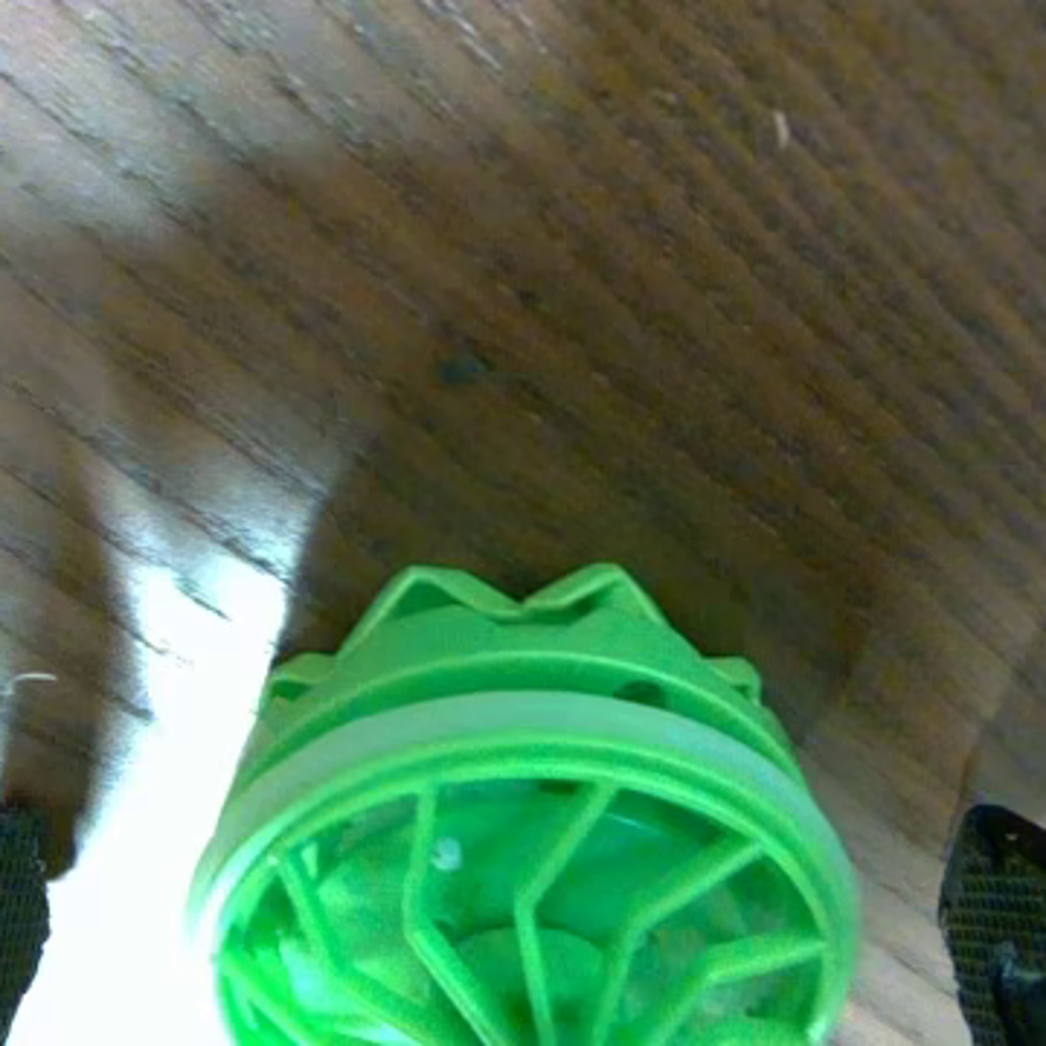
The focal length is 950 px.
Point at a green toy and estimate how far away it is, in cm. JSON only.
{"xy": [527, 861], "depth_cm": 6.3}
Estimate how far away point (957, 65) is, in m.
0.063
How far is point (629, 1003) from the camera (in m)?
0.065
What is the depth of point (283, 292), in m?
0.069
